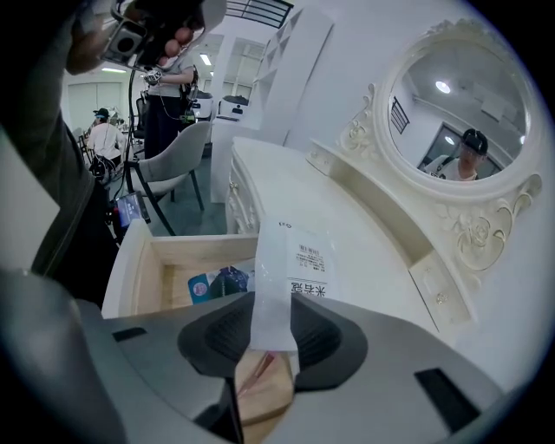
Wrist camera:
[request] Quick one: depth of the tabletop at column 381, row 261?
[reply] Measured from the camera, the tabletop at column 381, row 261 is 19.3cm away.
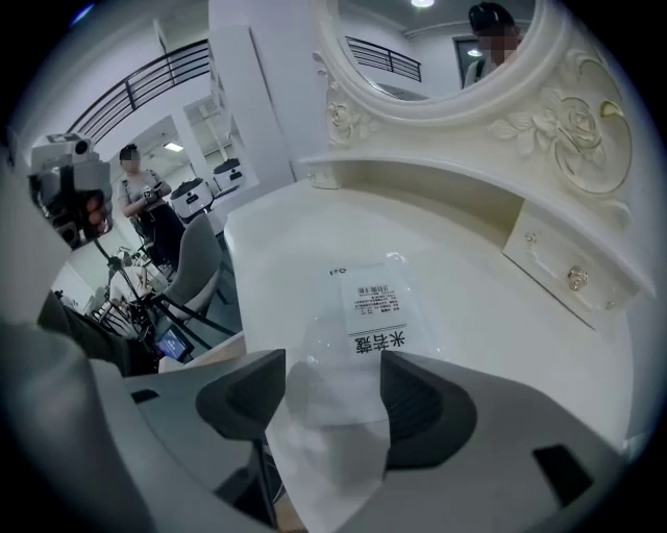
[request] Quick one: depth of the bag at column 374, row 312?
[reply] Measured from the camera, the bag at column 374, row 312 is 12.9cm away.
